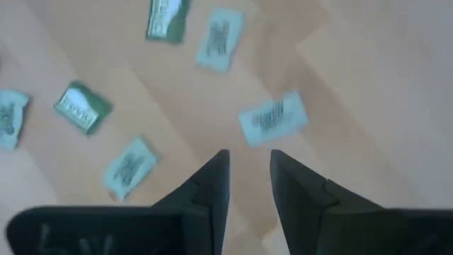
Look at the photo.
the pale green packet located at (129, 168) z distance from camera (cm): 23
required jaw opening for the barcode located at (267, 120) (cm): 2
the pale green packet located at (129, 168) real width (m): 0.03
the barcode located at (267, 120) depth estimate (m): 0.22
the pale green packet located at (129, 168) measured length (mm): 57
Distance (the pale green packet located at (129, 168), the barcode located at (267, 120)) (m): 0.14
